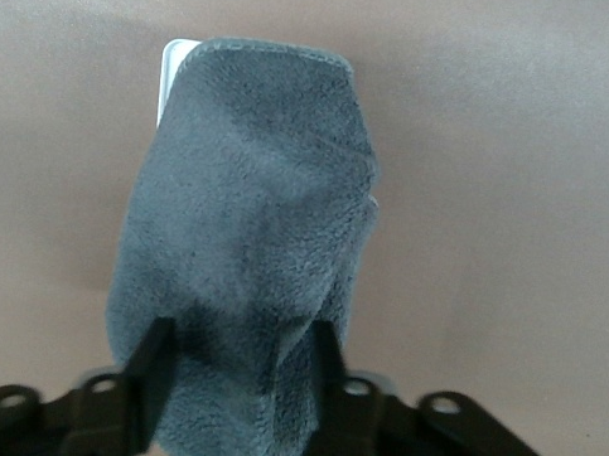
Question: Give the straight-line distance between the fuzzy cloth near (245, 200) and the tool tip. Measure in cm. A rough figure will do. Leave out the unit.
Answer: 6

